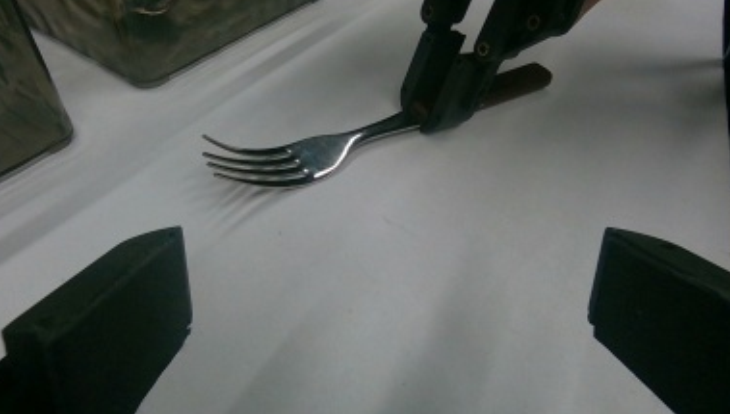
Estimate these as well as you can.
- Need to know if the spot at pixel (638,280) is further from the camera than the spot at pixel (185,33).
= No.
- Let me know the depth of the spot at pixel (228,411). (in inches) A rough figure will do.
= 4
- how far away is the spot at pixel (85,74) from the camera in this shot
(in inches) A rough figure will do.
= 8
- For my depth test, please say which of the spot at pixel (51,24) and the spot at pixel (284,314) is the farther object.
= spot at pixel (51,24)
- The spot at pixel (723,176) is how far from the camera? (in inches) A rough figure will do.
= 9
